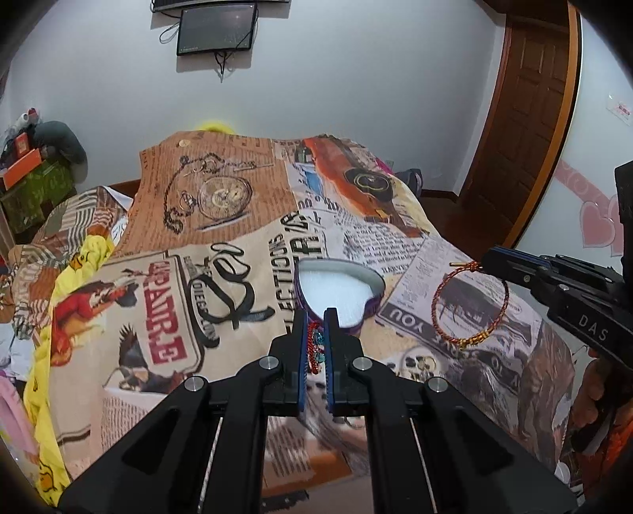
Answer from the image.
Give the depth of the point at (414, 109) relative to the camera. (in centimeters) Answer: 138.2 cm or so.
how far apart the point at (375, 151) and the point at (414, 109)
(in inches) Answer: Looks like 17.1 in.
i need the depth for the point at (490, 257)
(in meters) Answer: I'd estimate 0.138 m.
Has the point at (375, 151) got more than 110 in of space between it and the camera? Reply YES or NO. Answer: NO
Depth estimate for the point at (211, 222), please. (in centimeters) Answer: Estimated at 47.4 cm.
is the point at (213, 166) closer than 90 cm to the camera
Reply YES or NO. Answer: YES
